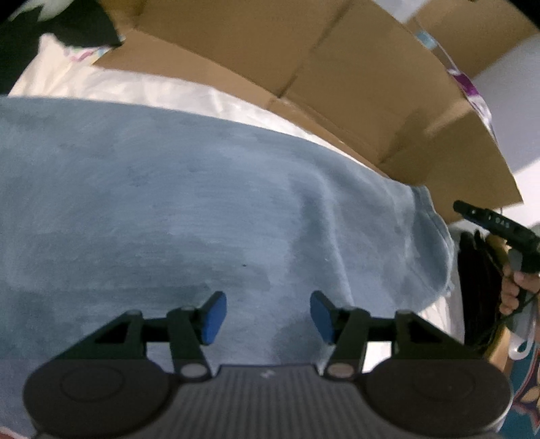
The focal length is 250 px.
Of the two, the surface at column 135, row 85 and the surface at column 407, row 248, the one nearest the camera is the surface at column 135, row 85.
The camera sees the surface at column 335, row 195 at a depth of 0.27m.
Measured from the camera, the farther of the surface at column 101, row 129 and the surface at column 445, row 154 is the surface at column 445, row 154.
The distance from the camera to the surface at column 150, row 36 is 0.28m.
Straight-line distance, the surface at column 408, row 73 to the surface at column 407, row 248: 0.25m.
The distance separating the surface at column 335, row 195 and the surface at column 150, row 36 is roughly 0.38m.
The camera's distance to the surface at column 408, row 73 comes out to 0.27m.
